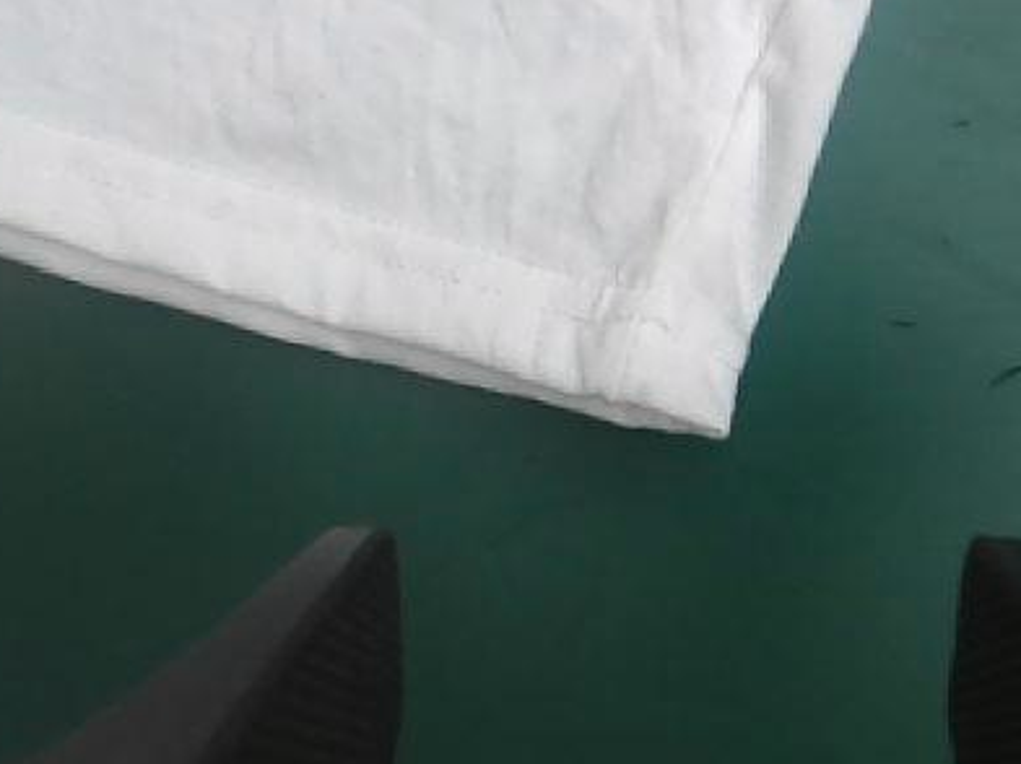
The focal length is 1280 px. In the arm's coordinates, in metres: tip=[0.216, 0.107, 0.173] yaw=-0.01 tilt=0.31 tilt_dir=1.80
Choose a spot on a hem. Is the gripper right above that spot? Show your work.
Hem: at (676, 406)
Where the gripper would land: (713, 450)
Error right in the image ≈ -0.005 m
Error up in the image ≈ 0.009 m
Image right, in the arm's axes = (cos(yaw), sin(yaw)) = (cos(-0.01), sin(-0.01)) = (1.000, -0.010)
Image up, in the arm's axes = (-sin(yaw), cos(yaw)) = (0.010, 1.000)
Move = error right × image right + error up × image up = -0.005 × (1.000, -0.010) + 0.009 × (0.010, 1.000) = (-0.005, 0.009) m
Goal = tip + move = (0.216, 0.107) + (-0.005, 0.009) = (0.211, 0.116) m
Distance to move = √((-0.005)² + 0.009²) = 0.010 m
Lined up (within 0.02 m)? 0.010 < 0.02, so yes
